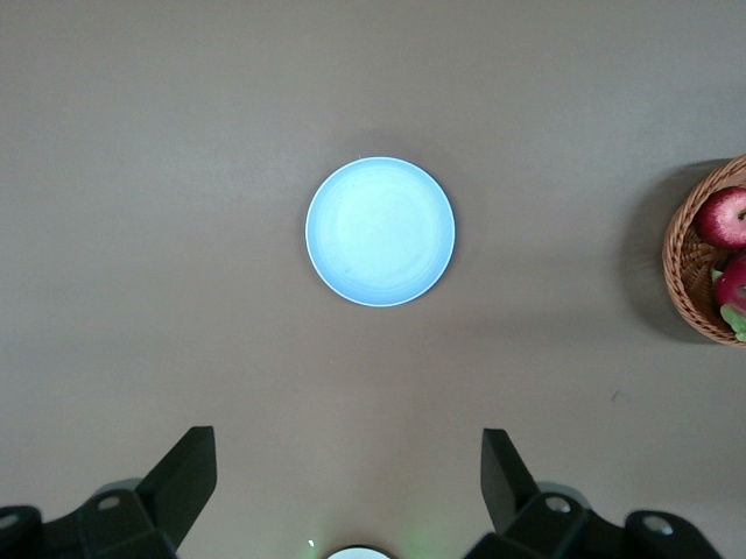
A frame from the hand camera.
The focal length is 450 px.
Would the blue plate go between two walls 20 inches apart? (Y/N)
Answer: Y
Find the depth of the apple.
Answer: 20.3 inches
How far back from the lens is the blue plate?
Answer: 24.4 inches
